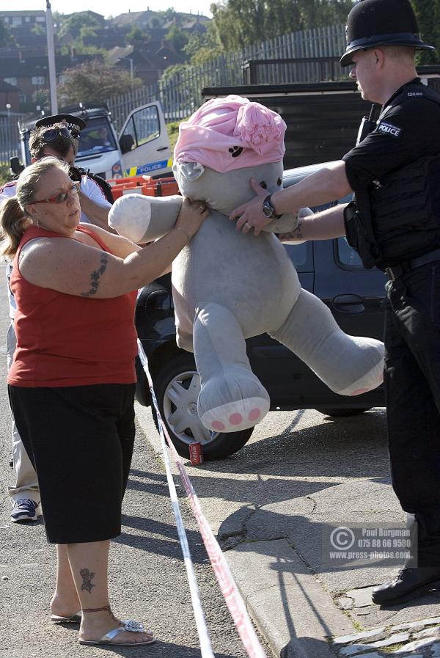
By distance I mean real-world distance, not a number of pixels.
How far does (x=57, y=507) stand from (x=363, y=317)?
2.94m

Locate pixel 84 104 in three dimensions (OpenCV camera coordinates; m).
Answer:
(-3.03, -5.02, 19.92)

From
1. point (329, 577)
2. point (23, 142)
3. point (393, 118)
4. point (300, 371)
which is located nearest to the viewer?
point (393, 118)

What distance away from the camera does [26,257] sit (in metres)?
3.51

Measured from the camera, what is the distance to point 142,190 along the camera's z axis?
31.8 feet

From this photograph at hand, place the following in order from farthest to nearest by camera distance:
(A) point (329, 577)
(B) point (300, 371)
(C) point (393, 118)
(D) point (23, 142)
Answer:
1. (D) point (23, 142)
2. (B) point (300, 371)
3. (A) point (329, 577)
4. (C) point (393, 118)

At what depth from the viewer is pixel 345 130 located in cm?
1391

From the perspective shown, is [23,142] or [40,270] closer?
[40,270]

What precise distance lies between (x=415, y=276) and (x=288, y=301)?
0.60m

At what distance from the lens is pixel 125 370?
3682 millimetres

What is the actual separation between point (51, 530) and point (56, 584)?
1.77 feet

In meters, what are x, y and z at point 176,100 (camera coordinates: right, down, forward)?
(-1.37, -7.19, 27.95)

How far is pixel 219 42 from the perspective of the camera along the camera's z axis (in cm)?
4678

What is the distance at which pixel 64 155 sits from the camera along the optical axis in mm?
5168

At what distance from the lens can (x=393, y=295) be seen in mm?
3418

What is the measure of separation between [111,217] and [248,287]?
2.02 feet

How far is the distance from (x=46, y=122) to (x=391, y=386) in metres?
3.22

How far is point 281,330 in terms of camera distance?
380cm

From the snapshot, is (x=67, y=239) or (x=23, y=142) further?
(x=23, y=142)

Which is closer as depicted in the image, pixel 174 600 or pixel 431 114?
pixel 431 114

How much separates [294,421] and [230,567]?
2.86 metres

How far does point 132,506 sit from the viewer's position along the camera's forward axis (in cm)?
553

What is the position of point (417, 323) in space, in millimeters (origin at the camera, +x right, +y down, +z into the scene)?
(726, -19, 3270)
